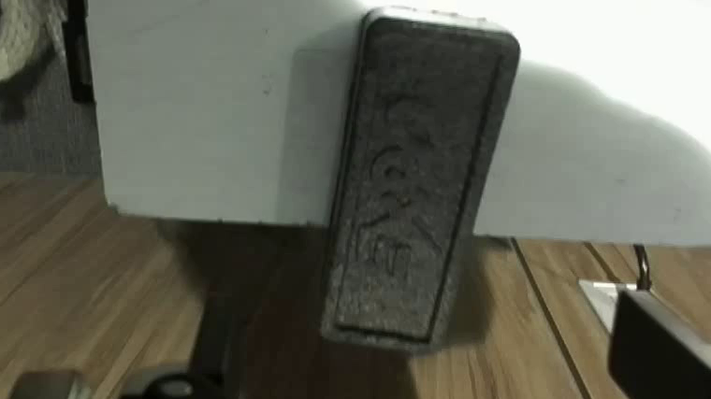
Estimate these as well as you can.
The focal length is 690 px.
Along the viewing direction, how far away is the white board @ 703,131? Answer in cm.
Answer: ~24.8 centimeters.
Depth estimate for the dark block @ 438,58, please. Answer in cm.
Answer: ~23.6 centimeters.
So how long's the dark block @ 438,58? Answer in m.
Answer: ~0.130 meters.
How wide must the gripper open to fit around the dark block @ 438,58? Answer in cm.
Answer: ~5.3 centimeters.
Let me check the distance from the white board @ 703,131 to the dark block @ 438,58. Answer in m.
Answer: ~0.102 meters.
